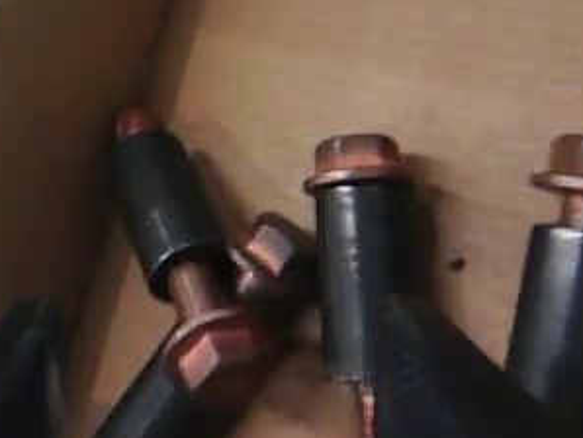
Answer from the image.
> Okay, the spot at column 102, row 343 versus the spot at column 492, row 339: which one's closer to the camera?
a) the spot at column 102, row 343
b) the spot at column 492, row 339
b
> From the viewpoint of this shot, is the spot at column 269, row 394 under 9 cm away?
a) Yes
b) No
b
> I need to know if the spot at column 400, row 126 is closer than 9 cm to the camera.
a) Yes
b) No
b
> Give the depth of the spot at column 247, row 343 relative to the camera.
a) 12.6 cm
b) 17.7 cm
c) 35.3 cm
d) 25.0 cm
b
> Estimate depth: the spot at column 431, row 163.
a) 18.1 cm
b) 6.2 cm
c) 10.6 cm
a
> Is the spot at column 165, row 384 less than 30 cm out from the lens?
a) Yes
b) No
a
